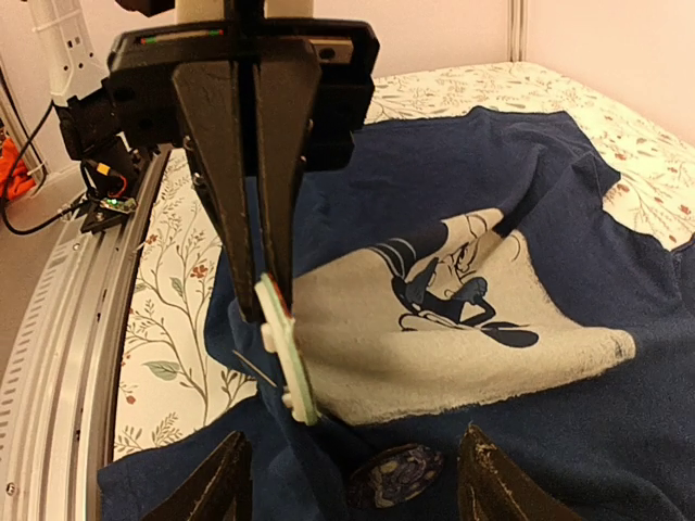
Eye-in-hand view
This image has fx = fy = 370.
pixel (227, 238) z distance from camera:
9.8 cm.
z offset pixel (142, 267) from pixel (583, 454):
16.4 cm.
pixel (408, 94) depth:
52.5 cm.
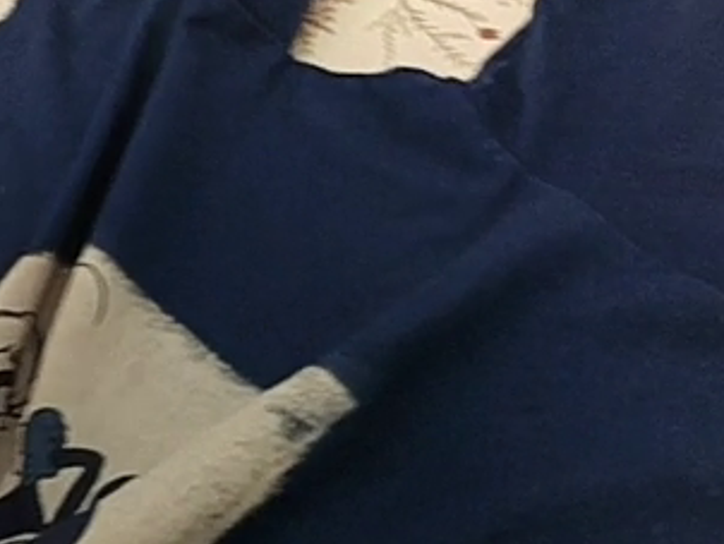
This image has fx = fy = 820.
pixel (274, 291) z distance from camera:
25.1 cm.
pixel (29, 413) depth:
23.8 cm.
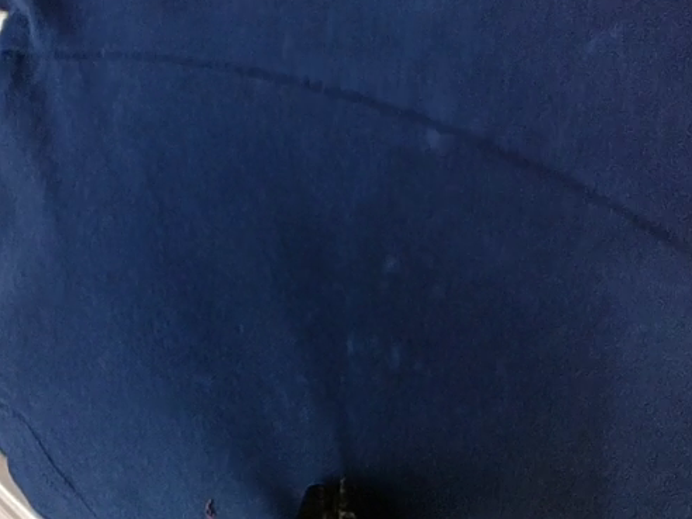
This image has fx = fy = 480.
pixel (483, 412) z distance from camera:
8.1 cm.
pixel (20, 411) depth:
11.9 cm.
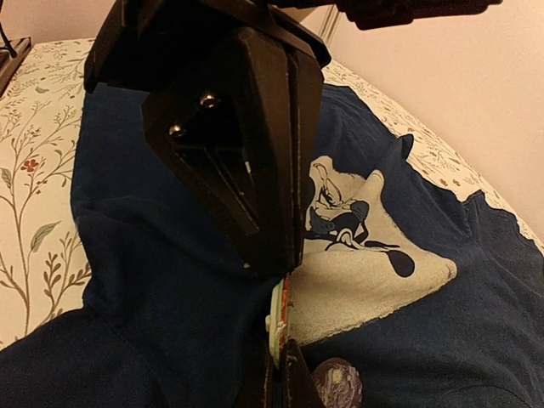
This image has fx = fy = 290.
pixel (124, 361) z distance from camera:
10.7 cm.
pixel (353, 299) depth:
15.9 cm.
